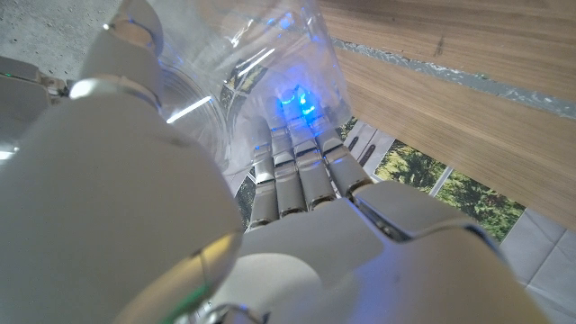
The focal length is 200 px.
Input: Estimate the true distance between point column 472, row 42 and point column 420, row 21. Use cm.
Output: 4.3 centimetres
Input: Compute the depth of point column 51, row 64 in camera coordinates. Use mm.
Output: 544 millimetres or so.
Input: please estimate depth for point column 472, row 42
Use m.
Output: The camera is 0.159 metres from point column 472, row 42.
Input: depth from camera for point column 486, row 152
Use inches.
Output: Somewhere near 10.7 inches.
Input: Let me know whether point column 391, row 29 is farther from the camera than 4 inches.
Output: yes
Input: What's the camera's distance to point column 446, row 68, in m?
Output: 0.197 metres or so.
